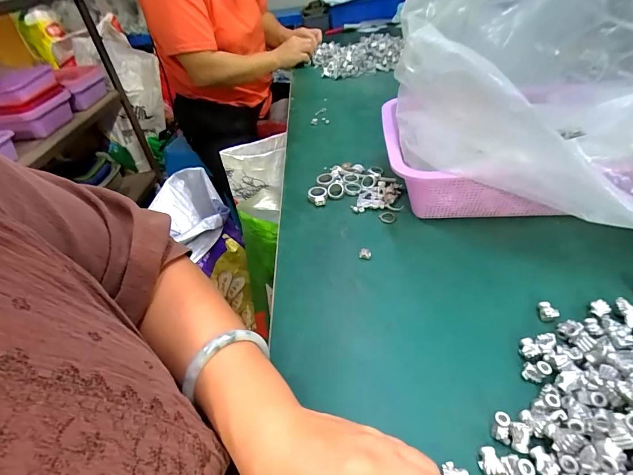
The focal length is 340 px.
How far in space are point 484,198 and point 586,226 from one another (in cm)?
12.2

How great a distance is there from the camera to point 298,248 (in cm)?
40.1

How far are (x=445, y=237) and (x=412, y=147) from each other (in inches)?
4.20

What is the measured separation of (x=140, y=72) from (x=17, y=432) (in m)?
1.617

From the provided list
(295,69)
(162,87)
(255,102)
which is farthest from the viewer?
(162,87)

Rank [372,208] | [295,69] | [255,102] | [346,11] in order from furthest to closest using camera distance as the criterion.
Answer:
1. [346,11]
2. [255,102]
3. [295,69]
4. [372,208]

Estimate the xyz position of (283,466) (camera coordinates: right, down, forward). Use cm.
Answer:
(-1.7, 12.0, 17.9)

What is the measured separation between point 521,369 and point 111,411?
27.9 cm

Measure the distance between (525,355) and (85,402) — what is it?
0.294 meters

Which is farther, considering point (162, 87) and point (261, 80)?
point (162, 87)

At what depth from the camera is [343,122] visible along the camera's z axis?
2.211 feet

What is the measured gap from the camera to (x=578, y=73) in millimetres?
513

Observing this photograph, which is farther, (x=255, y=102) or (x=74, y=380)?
(x=255, y=102)

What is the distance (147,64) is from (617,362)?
166.2 cm

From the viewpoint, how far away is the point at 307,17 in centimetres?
126.4

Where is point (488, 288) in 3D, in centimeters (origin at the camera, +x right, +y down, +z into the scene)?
(16.5, 4.9, 32.7)

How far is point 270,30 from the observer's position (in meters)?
0.992

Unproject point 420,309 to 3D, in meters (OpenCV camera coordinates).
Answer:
(0.097, 0.066, 0.316)

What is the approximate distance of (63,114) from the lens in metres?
1.230

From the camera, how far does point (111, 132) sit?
4.995 ft

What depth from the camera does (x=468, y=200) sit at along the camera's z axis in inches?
14.95

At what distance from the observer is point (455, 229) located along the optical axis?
0.394m

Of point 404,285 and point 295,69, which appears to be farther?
point 295,69
